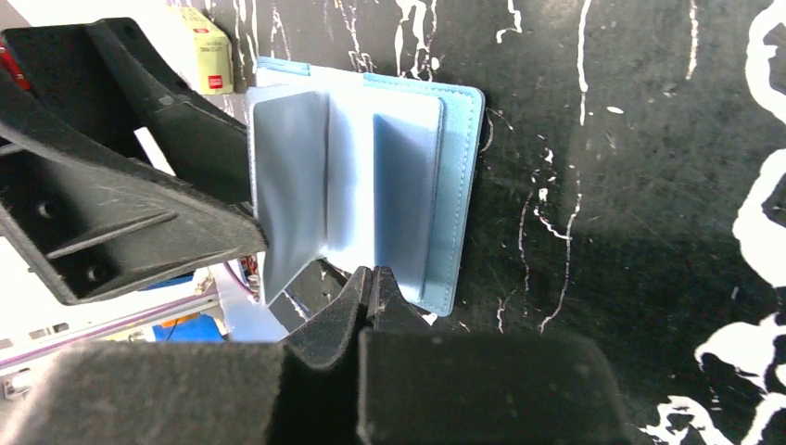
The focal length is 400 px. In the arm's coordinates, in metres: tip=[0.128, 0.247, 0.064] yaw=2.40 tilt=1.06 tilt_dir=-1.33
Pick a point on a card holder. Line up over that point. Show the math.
Card holder: pixel (364, 138)
Spot straight below the gripper: (463, 245)
Error right in the picture ≈ -0.041 m
Error up in the picture ≈ 0.044 m
Picture right, in the arm's axes = (cos(yaw), sin(yaw)) = (cos(2.40), sin(2.40)) = (-0.737, 0.675)
Picture up, in the arm's axes = (-sin(yaw), cos(yaw)) = (-0.675, -0.737)
Move = error right × picture right + error up × picture up = -0.041 × (-0.737, 0.675) + 0.044 × (-0.675, -0.737) = (0.001, -0.060) m
New position = tip + move = (0.128, 0.247) + (0.001, -0.060) = (0.129, 0.187) m
Distance to move = √(0.001² + (-0.060)²) = 0.060 m
Already lined up (within 0.02 m)? 0.060 ≥ 0.02, so no
